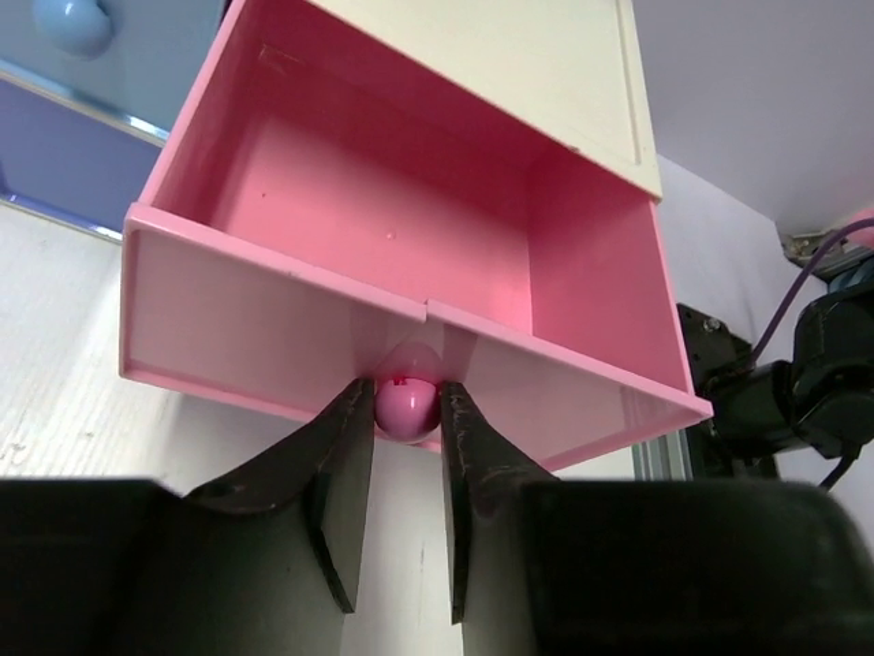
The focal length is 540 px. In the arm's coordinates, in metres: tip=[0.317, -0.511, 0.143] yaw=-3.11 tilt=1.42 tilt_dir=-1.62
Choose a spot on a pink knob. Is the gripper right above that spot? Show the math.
Pink knob: pixel (407, 409)
Spot straight below the gripper: (407, 393)
Error right in the image ≈ -0.002 m
Error up in the image ≈ -0.007 m
Image right, in the arm's axes = (cos(yaw), sin(yaw)) = (cos(-3.11), sin(-3.11)) = (-1.000, -0.032)
Image up, in the arm's axes = (-sin(yaw), cos(yaw)) = (0.032, -1.000)
Move = error right × image right + error up × image up = -0.002 × (-1.000, -0.032) + (-0.007) × (0.032, -1.000) = (0.002, 0.007) m
Goal = tip + move = (0.317, -0.511) + (0.002, 0.007) = (0.319, -0.504) m
Distance to move = √(0.002² + 0.007²) = 0.007 m
Lined up (within 0.02 m)? 0.007 < 0.02, so yes
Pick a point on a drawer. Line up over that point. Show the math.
Drawer: pixel (344, 217)
Spot straight below the gripper: (407, 393)
Error right in the image ≈ -0.014 m
Error up in the image ≈ 0.082 m
Image right, in the arm's axes = (cos(yaw), sin(yaw)) = (cos(-3.11), sin(-3.11)) = (-1.000, -0.032)
Image up, in the arm's axes = (-sin(yaw), cos(yaw)) = (0.032, -1.000)
Move = error right × image right + error up × image up = -0.014 × (-1.000, -0.032) + 0.082 × (0.032, -1.000) = (0.017, -0.082) m
Goal = tip + move = (0.317, -0.511) + (0.017, -0.082) = (0.334, -0.593) m
Distance to move = √(0.017² + (-0.082)²) = 0.084 m
Lined up to begin with (within 0.02 m)? 0.084 ≥ 0.02, so no
